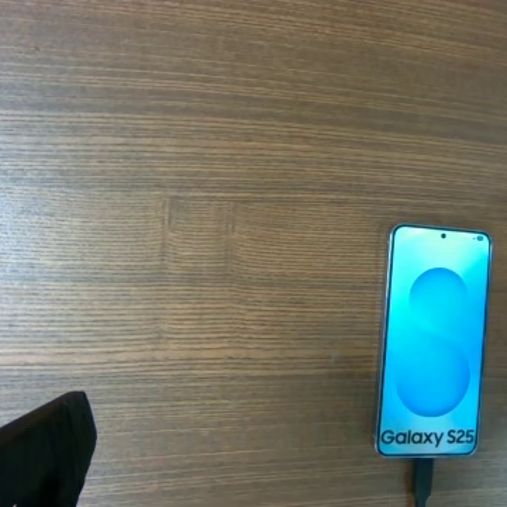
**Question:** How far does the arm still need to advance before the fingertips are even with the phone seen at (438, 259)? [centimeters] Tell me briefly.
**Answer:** Something like 19.0 centimeters.

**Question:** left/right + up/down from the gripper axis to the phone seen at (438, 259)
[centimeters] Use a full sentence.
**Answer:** Move the gripper 7.6 centimeters to the right and 5.9 centimeters down.

